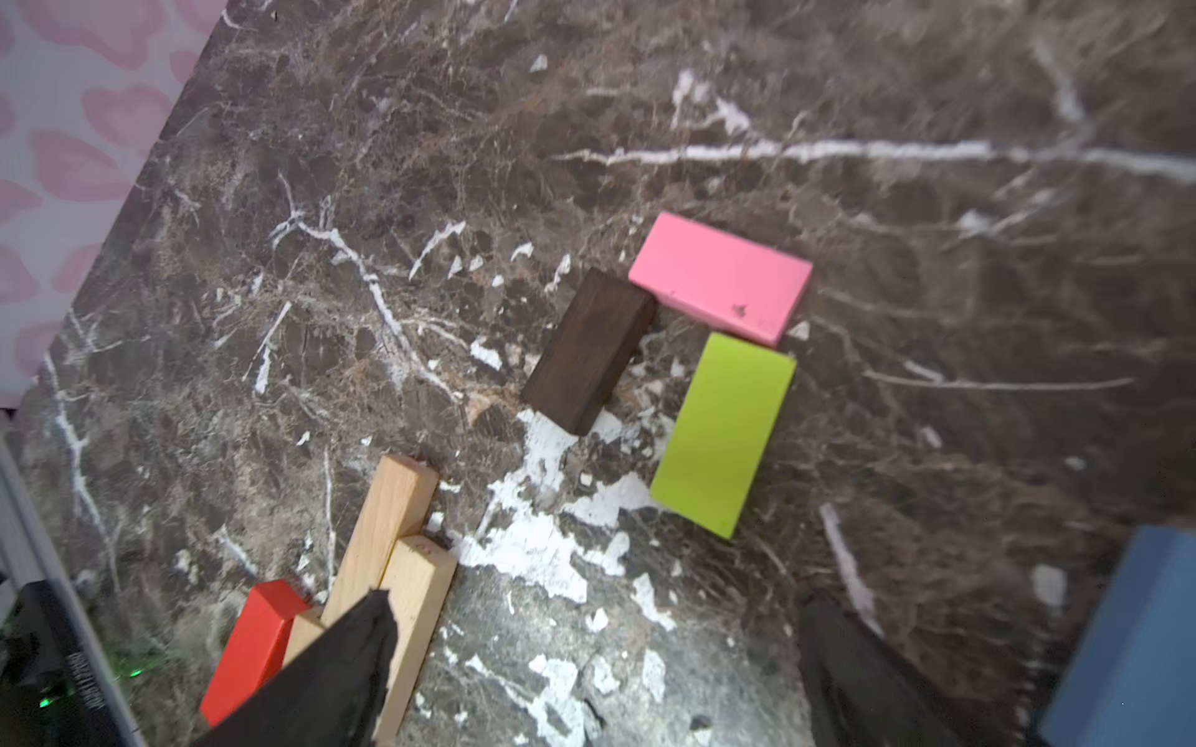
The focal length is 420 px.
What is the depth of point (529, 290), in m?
0.20
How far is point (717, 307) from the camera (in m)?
0.15
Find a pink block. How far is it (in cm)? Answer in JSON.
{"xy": [716, 276], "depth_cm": 15.4}
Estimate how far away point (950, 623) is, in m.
0.12
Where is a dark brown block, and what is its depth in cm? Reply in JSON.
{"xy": [608, 315], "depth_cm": 16.6}
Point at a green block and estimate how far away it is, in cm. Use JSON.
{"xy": [745, 375], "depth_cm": 14.4}
